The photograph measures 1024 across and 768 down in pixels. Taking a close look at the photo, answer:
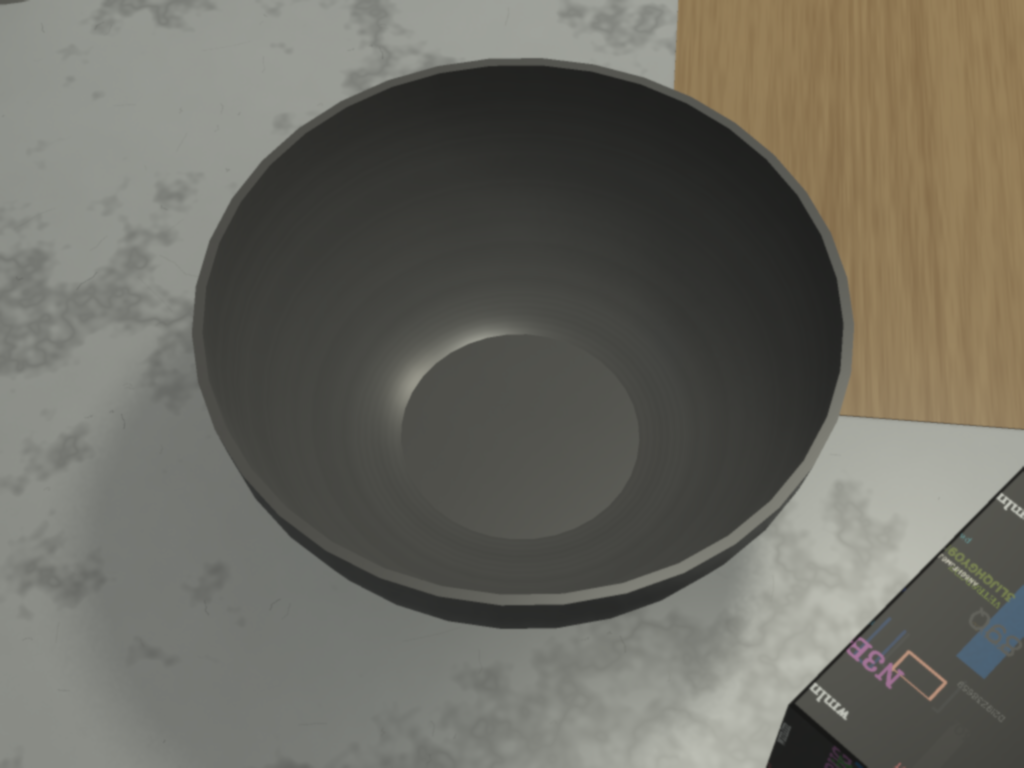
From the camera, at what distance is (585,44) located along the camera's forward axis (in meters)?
0.675

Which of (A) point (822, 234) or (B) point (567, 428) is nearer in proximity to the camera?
(A) point (822, 234)

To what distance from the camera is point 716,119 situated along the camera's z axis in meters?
0.558

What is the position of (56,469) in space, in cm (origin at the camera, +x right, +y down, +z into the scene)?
(-14.4, 2.7, 57.8)

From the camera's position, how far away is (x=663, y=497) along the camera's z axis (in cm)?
56.5

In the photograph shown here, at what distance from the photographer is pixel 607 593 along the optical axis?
473 millimetres

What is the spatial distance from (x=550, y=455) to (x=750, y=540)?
0.324 ft

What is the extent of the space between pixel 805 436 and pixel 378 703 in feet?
0.481

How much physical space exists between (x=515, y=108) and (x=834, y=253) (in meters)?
0.116

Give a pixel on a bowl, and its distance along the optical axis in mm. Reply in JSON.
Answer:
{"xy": [522, 340], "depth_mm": 600}

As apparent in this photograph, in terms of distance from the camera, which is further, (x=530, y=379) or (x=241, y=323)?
(x=530, y=379)

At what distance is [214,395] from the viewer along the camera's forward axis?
19.86 inches

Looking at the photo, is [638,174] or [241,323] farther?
[638,174]

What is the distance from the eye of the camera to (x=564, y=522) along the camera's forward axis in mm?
564

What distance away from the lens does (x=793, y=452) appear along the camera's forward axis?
0.528 meters

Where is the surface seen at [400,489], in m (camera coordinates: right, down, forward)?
(-0.035, 0.033, 0.568)

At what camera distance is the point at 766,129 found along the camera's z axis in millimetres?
654

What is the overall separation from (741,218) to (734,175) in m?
0.014
